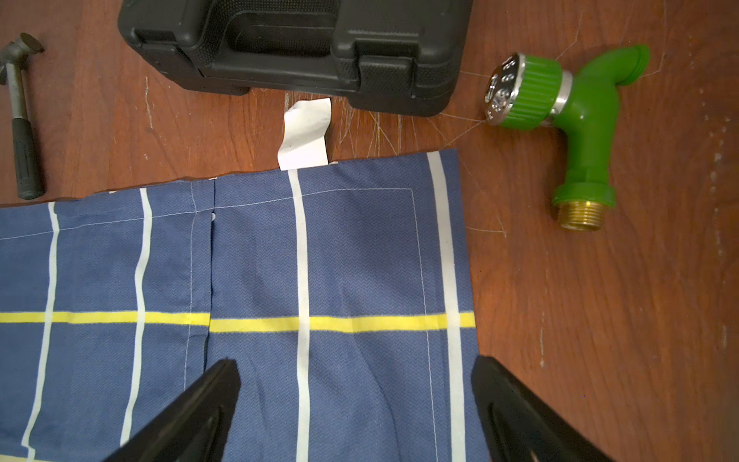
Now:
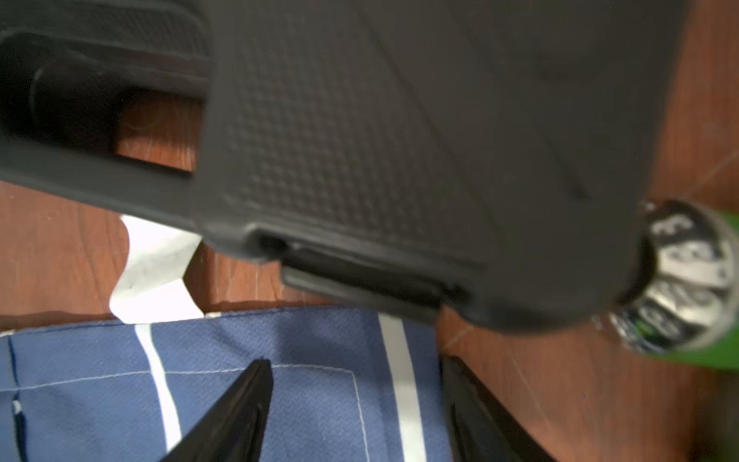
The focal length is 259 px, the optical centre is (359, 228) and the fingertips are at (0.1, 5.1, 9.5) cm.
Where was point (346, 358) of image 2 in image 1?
[408, 181]
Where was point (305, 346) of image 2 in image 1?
[384, 178]
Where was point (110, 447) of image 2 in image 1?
[262, 243]
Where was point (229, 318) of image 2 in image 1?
[343, 163]
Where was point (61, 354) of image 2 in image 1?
[241, 189]
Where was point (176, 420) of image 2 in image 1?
[305, 223]
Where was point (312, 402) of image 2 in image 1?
[386, 209]
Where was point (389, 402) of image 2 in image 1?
[431, 204]
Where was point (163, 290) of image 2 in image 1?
[311, 145]
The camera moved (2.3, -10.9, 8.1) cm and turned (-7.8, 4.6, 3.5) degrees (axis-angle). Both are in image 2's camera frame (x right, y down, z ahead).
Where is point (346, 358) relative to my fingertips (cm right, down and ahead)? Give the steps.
In image 1: (408, 181)
Lens distortion: small
Without the rotation = (408, 181) rotated by (7.8, -4.6, -3.5) degrees = (384, 142)
Shift in y = 142 - 358 = -216 px
Pixels from centre = 142 - 228 = -86 px
Depth = (focal length * move down - pixels from centre * move ahead) / shift = (259 * (-10.9) - (-86) * 8.1) / (-216) = (-2823.1 - (-696.6)) / (-216) = -2126.5 / (-216) = 9.8 cm
Right of the camera ~ -0.5 cm
Down from the camera ~ 4.6 cm
From the fingertips = (right, down, depth) - fingertips = (-0.5, 4.6, 9.8) - (0.1, 5.1, 9.5) = (-0.6, -0.5, 0.3) cm
Is that point where the fingertips would close? yes
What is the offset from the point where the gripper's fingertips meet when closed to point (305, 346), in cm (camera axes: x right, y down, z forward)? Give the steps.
In image 1: (384, 178)
Lens distortion: small
Without the rotation = (384, 178) rotated by (7.8, -4.6, -3.5) degrees = (359, 140)
Shift in y = 140 - 346 = -206 px
Pixels from centre = 140 - 228 = -88 px
Depth = (focal length * move down - pixels from centre * move ahead) / shift = (259 * (-10.9) - (-88) * 8.1) / (-206) = (-2823.1 - (-712.8)) / (-206) = -2110.3 / (-206) = 10.2 cm
Right of the camera ~ -2.1 cm
Down from the camera ~ 4.3 cm
From the fingertips = (right, down, depth) - fingertips = (-2.1, 4.3, 10.2) - (0.1, 5.1, 9.5) = (-2.2, -0.8, 0.7) cm
Is that point where the fingertips would close? maybe
